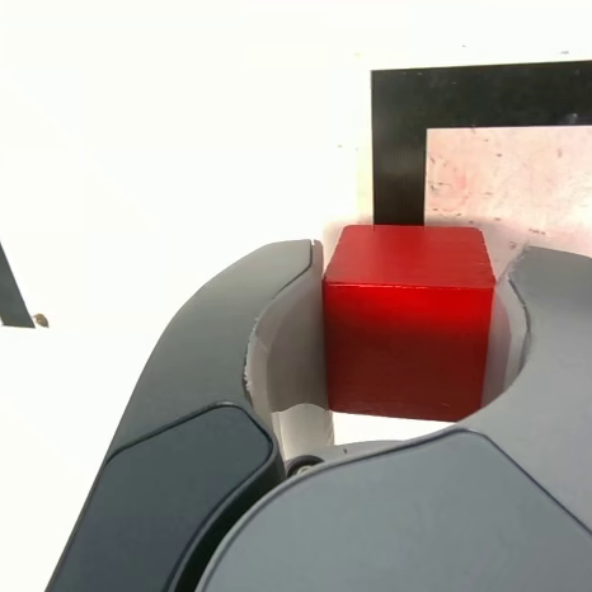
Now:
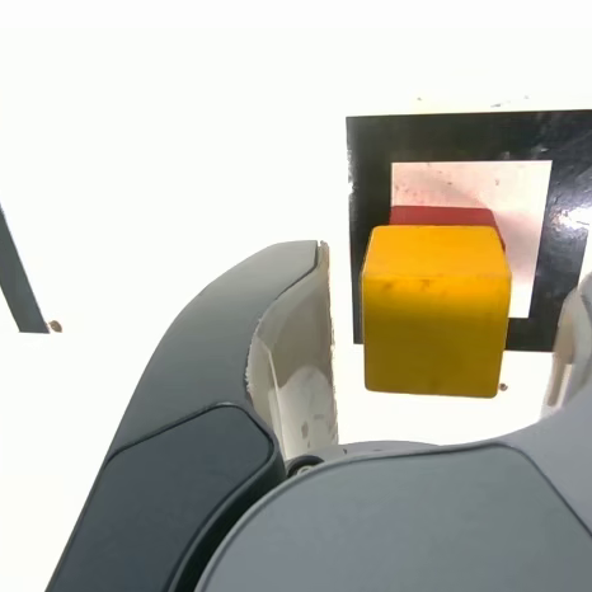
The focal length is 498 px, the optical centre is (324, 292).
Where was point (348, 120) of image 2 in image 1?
[373, 74]
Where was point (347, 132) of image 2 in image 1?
[372, 90]
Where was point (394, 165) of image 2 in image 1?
[429, 132]
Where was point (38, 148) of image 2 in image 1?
[14, 114]
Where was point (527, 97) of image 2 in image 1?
out of view
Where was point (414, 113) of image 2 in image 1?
[456, 65]
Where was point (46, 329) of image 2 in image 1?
[31, 323]
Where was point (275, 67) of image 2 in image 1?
[284, 9]
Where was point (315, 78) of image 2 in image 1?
[333, 21]
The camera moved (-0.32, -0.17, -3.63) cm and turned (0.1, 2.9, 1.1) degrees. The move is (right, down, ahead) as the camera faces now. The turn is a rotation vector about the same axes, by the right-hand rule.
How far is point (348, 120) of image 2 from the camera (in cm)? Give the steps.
Match in image 1: (373, 74)
Lens distortion: small
With the camera's turn undone = (373, 74) rotated by (-0.1, -2.9, -1.1) degrees = (343, 75)
Parallax in y = 75 - 120 = -45 px
Pixels from centre = 75 - 292 = -217 px
Depth = (focal length * move down - pixels from centre * move ahead) / parallax = (498 * (-0.17) - (-217) * (-3.63)) / (-45) = (-84.66 - 787.71) / (-45) = -872.37 / (-45) = 19.4 cm
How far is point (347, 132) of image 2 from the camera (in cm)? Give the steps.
Match in image 1: (372, 90)
Lens distortion: small
With the camera's turn undone = (372, 90) rotated by (-0.1, -2.9, -1.1) degrees = (343, 91)
Parallax in y = 91 - 132 = -41 px
Pixels from centre = 91 - 292 = -201 px
Depth = (focal length * move down - pixels from centre * move ahead) / parallax = (498 * (-0.17) - (-201) * (-3.63)) / (-41) = (-84.66 - 729.63) / (-41) = -814.29 / (-41) = 19.9 cm
